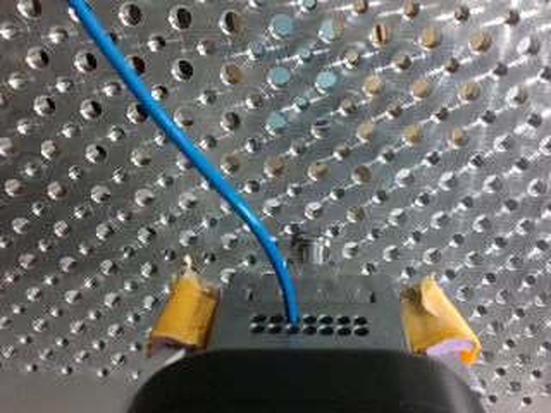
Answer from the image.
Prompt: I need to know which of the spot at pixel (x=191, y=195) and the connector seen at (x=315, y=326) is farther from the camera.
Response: the spot at pixel (x=191, y=195)

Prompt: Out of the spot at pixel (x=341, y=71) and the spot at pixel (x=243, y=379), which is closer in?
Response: the spot at pixel (x=243, y=379)

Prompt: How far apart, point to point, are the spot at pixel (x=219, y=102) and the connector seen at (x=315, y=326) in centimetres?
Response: about 14.4 cm

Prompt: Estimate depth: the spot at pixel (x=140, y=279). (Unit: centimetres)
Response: about 26.8 cm

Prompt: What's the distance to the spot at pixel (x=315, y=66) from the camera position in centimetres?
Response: about 21.8 cm

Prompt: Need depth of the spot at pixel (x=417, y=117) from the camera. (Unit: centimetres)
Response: about 22.4 cm

